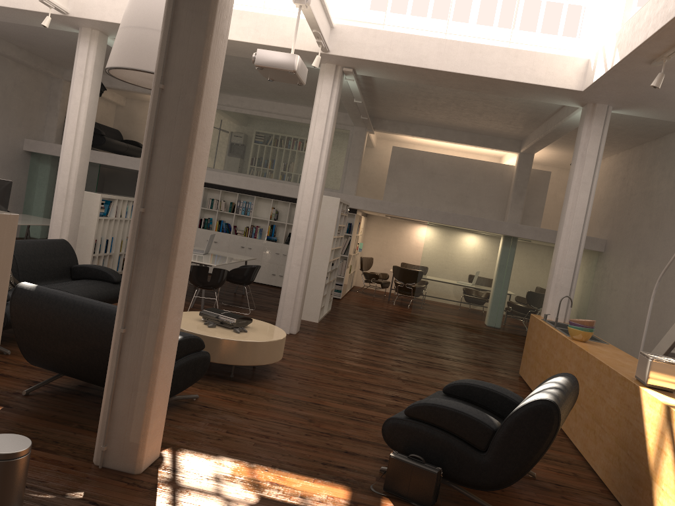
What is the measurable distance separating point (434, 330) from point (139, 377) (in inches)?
414

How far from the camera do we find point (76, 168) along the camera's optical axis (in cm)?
1131

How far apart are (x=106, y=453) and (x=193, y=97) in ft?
9.39

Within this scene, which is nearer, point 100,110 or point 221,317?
point 221,317

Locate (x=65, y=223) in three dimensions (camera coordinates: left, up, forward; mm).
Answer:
(5290, 571, 11372)

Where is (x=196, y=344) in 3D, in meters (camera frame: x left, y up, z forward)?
(1.49, -0.97, 6.15)

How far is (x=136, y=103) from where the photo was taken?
21.9m

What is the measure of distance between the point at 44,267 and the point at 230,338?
3643mm

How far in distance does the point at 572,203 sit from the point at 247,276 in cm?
636

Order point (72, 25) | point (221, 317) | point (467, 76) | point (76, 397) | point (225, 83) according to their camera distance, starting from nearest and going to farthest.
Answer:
point (76, 397), point (221, 317), point (467, 76), point (72, 25), point (225, 83)

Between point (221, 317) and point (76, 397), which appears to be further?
point (221, 317)

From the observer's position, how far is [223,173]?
54.4 feet

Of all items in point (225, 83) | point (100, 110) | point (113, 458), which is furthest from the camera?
point (100, 110)

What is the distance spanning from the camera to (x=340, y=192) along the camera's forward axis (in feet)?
56.4

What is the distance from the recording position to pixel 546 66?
9.47 m

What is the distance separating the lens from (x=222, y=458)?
5.17m

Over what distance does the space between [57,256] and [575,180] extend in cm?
875

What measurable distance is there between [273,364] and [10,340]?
3448mm

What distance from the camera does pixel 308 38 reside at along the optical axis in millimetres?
9919

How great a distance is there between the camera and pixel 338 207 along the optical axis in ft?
40.6

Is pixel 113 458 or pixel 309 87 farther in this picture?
pixel 309 87

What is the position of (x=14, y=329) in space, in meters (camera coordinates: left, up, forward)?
(3.10, -0.74, 5.61)

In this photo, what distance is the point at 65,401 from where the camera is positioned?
5808 millimetres
